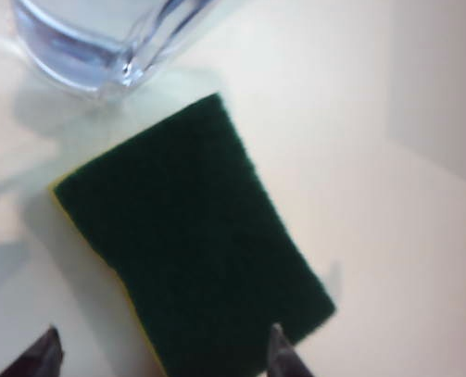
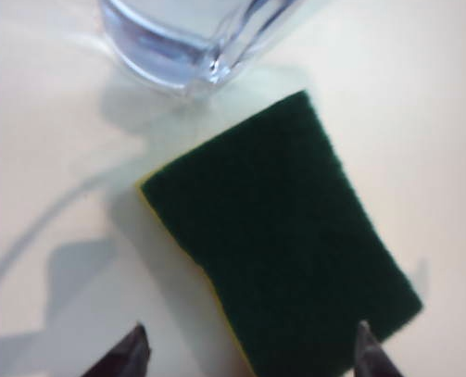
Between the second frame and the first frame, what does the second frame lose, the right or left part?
right
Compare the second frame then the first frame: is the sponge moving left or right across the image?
left
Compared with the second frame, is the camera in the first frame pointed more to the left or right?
right
